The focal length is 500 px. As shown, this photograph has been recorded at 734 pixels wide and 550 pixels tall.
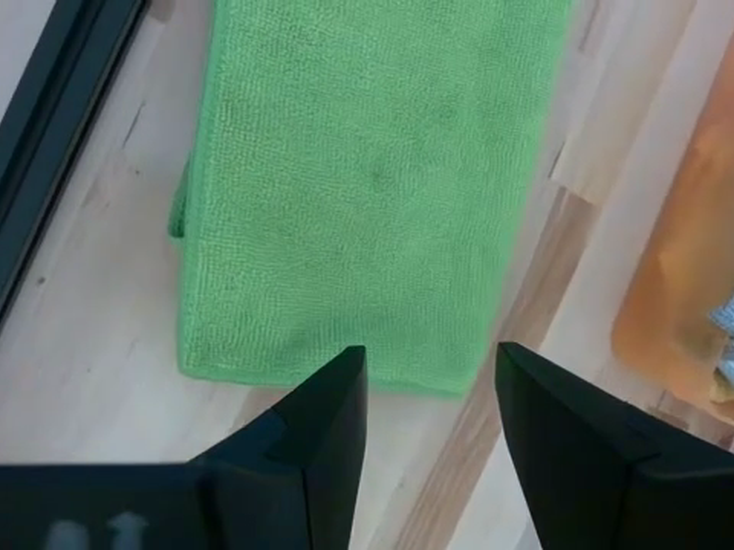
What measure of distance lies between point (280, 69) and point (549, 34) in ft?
0.408

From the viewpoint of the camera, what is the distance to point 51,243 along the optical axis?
188mm

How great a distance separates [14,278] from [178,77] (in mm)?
95

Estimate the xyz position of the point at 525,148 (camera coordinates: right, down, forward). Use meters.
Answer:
(0.070, -0.056, 0.218)

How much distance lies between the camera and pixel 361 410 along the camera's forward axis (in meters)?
0.092

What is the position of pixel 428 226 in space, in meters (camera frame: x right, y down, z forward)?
(0.027, -0.021, 0.212)

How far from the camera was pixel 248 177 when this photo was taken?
18.9 centimetres

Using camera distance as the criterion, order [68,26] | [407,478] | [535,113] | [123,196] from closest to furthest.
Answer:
[68,26] → [123,196] → [535,113] → [407,478]

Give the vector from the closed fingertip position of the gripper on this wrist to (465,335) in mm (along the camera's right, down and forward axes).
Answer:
(30, 7, 112)

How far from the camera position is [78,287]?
192mm

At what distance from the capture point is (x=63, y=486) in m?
0.035

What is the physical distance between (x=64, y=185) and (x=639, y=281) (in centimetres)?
27.6

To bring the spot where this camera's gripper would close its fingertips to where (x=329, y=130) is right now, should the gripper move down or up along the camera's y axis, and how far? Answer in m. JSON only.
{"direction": "up", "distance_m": 0.077}

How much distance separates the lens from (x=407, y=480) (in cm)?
24.7

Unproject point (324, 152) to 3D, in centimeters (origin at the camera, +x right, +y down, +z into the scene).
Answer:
(-1.6, -4.8, 19.6)

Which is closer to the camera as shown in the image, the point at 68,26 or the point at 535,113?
the point at 68,26

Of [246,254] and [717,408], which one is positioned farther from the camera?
[717,408]

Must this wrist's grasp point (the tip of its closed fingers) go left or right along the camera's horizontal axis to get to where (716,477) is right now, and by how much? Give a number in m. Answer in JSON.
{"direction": "right", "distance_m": 0.018}

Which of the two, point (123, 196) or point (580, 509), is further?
point (123, 196)

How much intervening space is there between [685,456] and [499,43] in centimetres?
19.9

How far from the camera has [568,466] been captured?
0.071 m

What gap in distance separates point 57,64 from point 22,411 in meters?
0.129

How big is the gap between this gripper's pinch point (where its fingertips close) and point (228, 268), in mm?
109

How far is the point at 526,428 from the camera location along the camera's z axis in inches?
3.40

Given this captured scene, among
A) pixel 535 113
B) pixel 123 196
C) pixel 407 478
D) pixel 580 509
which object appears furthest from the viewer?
pixel 407 478

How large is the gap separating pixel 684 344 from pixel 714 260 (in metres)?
0.042

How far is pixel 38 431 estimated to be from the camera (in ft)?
0.641
